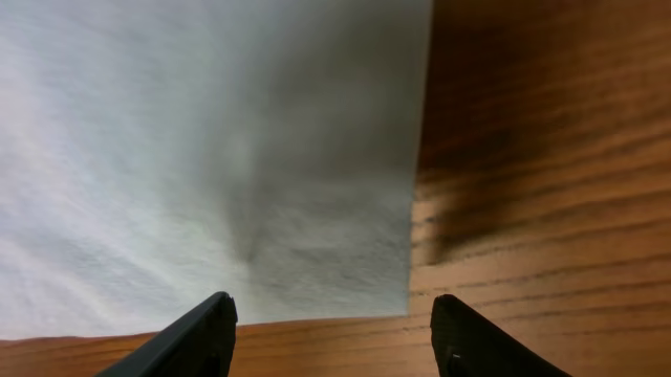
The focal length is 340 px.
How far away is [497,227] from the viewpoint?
0.329 feet

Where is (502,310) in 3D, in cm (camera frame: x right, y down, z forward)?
(5.8, 4.2, 11.5)

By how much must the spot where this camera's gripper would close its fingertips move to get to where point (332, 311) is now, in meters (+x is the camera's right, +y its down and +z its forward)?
(0.000, 0.013, 0.035)

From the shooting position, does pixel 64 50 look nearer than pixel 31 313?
Yes

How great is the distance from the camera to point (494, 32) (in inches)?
3.04

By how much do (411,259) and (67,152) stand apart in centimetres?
12.2

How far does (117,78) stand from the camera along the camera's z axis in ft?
0.325

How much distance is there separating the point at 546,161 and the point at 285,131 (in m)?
0.071

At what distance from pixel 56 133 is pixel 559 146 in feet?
0.503

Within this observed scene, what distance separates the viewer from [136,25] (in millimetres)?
91

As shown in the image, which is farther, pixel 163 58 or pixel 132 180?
pixel 132 180

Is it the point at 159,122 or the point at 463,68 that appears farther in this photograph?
the point at 159,122

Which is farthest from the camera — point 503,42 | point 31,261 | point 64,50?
point 31,261

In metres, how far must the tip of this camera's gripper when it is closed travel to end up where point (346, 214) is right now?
0.030

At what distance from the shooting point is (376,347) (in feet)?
0.442

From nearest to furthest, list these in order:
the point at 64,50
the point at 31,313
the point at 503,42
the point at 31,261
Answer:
1. the point at 503,42
2. the point at 64,50
3. the point at 31,261
4. the point at 31,313

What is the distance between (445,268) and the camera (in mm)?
111

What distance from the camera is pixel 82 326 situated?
0.544 ft

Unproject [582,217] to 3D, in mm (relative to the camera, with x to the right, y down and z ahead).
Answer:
(70, 9, 94)

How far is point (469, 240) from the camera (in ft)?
0.342

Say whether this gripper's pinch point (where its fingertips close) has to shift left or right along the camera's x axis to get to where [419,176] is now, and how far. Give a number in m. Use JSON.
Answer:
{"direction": "right", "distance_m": 0.025}

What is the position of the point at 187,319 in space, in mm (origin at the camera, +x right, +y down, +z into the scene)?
(-32, 29, 74)

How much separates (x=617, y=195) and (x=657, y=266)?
0.029m

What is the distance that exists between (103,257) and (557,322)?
17.2 cm

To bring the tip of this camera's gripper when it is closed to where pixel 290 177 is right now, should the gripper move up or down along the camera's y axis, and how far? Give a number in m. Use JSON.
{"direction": "up", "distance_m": 0.038}

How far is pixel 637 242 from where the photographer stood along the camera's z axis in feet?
0.311

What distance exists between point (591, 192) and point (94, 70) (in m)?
0.145
